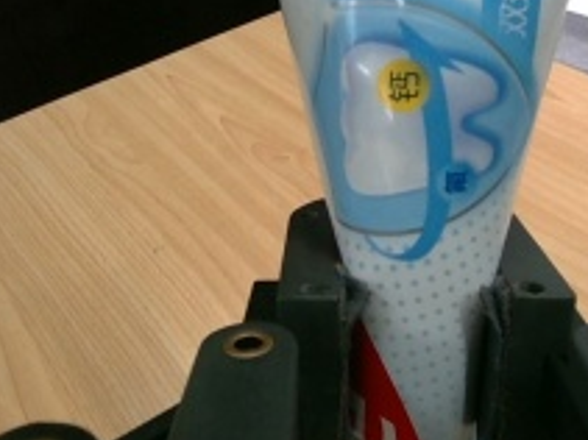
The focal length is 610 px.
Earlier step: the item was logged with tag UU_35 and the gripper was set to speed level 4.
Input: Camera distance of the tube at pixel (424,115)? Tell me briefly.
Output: 7.0 cm.
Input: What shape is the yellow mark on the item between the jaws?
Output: Round, like a circle
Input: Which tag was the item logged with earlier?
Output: The item was logged with tag UU_35.
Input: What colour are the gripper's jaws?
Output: Dark grey or black
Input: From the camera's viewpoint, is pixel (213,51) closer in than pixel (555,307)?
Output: No.
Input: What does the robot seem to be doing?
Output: Gripping a toothpaste tube
